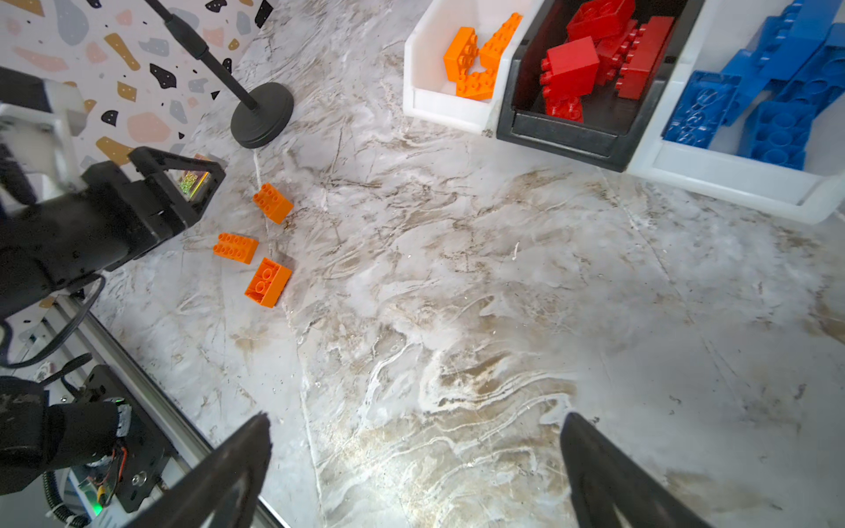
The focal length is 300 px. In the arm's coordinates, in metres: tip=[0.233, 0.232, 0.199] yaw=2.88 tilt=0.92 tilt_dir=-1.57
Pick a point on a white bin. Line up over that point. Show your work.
White bin: pixel (429, 100)
Where the gripper would land: (484, 409)
Gap right in the image ≈ -0.024 m
Gap up in the image ≈ 0.298 m
Image right, in the arm's axes = (cos(yaw), sin(yaw)) = (cos(2.88), sin(2.88)) = (-0.966, 0.259)
Image up, in the arm's axes = (-sin(yaw), cos(yaw)) = (-0.259, -0.966)
Move = gap right · image right + gap up · image up = -0.024 · (-0.966, 0.259) + 0.298 · (-0.259, -0.966) = (-0.054, -0.294) m
Goal = tip + move = (0.233, 0.232) + (-0.054, -0.294) = (0.179, -0.062) m
Length of the move = √((-0.054)² + (-0.294)²) = 0.299 m
Lined up before the move (within 0.02 m)? 0.299 ≥ 0.02, so no
